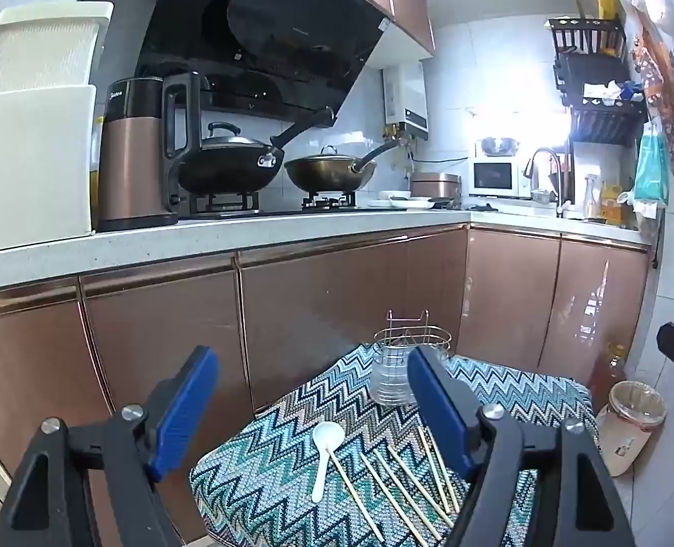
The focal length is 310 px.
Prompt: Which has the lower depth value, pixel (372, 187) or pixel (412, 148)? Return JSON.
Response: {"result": "pixel (372, 187)"}

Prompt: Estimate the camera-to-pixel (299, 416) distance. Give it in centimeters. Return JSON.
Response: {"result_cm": 51.1}

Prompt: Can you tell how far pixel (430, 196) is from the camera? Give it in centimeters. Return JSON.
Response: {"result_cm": 172.7}

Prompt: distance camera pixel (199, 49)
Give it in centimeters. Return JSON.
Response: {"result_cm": 68.0}

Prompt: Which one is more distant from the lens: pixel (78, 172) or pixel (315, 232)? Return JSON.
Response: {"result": "pixel (315, 232)"}

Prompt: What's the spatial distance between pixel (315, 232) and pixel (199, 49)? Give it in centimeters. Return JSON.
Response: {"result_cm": 69.6}

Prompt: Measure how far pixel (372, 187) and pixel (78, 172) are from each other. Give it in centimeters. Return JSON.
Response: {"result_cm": 153.5}

